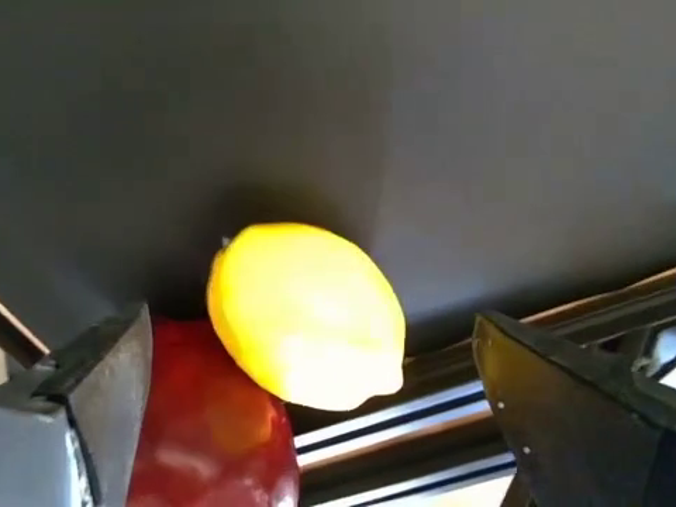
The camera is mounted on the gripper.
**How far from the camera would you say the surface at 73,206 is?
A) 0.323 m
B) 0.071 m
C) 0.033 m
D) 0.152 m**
D

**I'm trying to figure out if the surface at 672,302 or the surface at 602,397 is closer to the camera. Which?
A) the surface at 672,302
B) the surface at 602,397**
B

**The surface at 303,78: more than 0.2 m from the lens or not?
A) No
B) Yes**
A

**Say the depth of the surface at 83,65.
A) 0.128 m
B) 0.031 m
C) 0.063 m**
A

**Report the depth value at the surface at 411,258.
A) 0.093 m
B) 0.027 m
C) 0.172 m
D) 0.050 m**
C

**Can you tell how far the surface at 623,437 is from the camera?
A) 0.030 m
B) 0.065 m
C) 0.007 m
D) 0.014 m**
B

